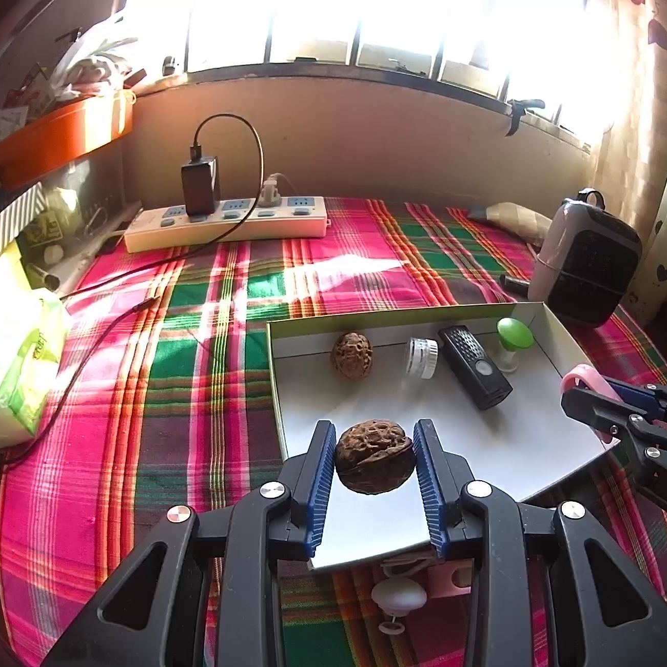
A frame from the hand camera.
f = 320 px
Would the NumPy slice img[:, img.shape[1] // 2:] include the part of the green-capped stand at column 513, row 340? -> yes
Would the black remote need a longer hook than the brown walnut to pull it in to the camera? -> yes
